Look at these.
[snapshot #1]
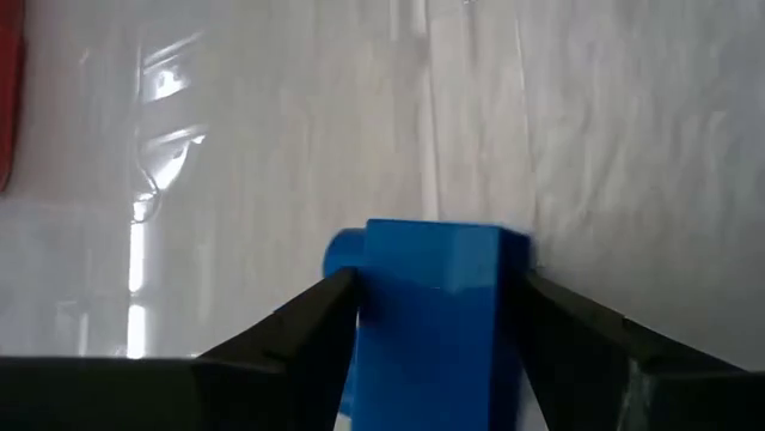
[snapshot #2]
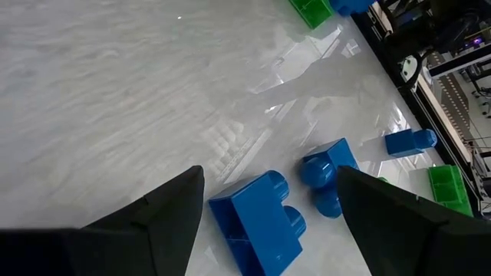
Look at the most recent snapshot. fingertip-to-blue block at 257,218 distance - 7.0 centimetres
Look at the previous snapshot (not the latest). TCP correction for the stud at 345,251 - 2.2 centimetres to the left and 0.5 centimetres up
